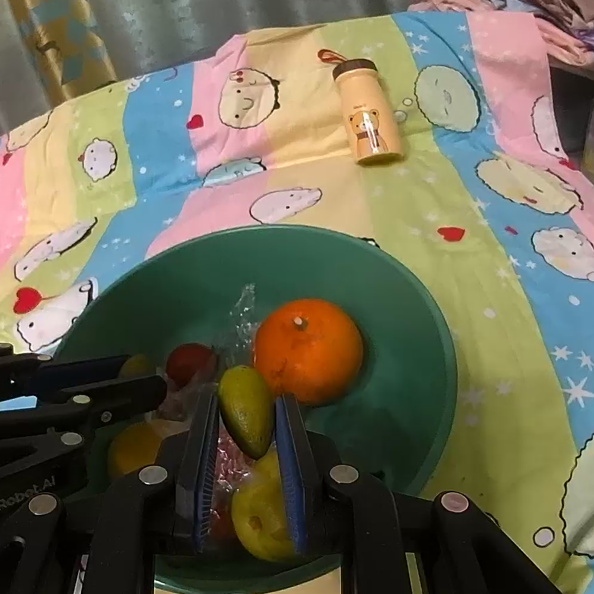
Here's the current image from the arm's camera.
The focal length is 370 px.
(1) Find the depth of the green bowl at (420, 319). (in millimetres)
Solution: 162mm
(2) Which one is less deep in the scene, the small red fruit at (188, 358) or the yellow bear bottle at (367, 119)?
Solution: the small red fruit
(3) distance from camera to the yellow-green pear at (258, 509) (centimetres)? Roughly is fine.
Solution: 14cm
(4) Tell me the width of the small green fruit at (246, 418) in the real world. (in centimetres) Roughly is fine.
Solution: 2cm
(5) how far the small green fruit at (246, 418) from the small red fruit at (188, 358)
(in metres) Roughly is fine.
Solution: 0.13m
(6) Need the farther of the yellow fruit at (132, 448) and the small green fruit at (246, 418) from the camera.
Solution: the yellow fruit
